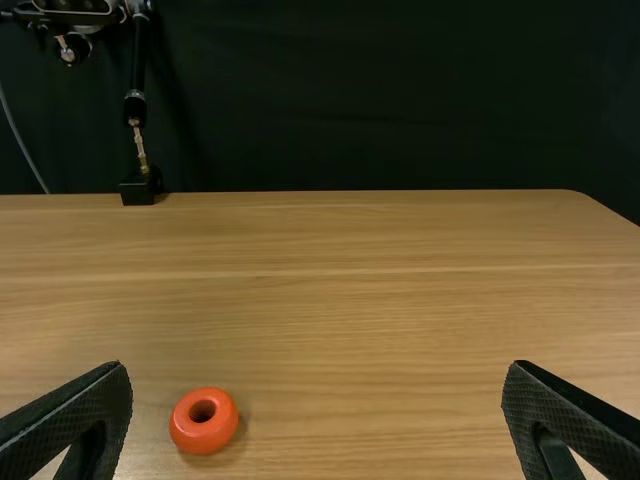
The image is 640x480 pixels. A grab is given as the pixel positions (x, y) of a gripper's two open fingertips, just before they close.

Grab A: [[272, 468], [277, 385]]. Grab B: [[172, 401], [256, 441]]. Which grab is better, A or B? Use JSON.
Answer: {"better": "B", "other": "misses"}

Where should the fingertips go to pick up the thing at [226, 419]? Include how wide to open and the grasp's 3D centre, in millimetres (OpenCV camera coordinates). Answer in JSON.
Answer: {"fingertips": [[154, 445], [253, 411]], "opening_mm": 65, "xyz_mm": [-71, 124, 256]}

